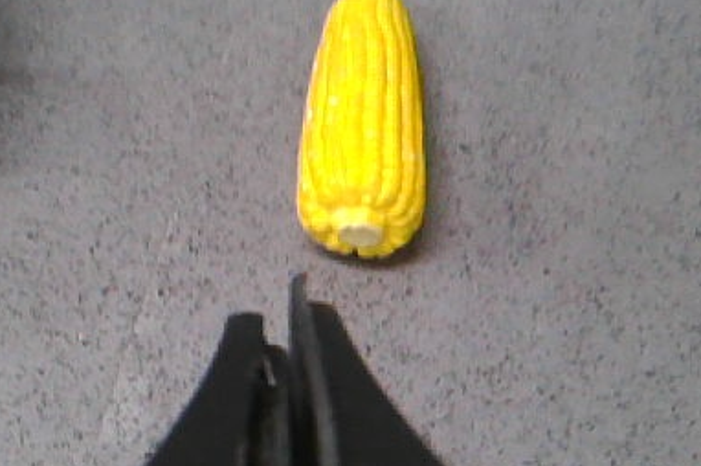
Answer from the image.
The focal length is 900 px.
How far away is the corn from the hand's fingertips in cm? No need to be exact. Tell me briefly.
Around 24 cm to the corn.
